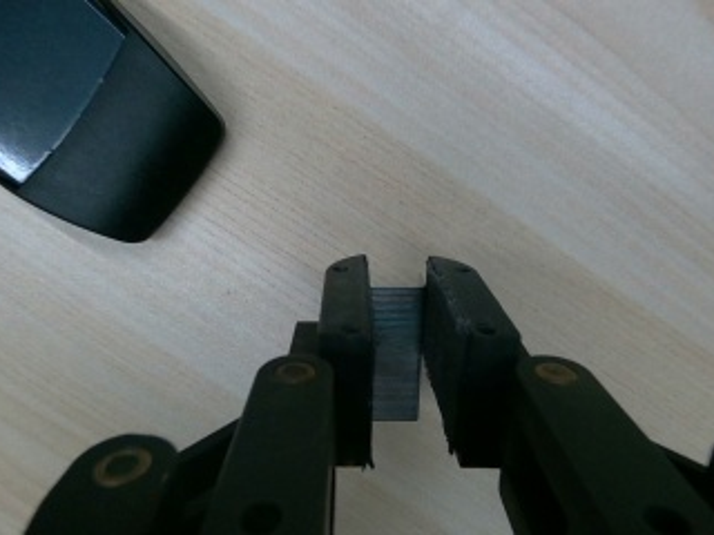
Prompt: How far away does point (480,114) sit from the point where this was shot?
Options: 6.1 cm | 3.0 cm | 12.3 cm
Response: 12.3 cm

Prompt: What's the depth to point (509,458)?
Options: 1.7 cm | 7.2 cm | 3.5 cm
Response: 7.2 cm

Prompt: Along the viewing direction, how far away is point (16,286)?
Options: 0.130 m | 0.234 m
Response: 0.130 m

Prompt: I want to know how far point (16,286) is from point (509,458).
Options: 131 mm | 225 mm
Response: 131 mm

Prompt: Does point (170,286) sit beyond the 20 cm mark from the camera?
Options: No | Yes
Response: No

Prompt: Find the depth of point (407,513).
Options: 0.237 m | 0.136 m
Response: 0.136 m

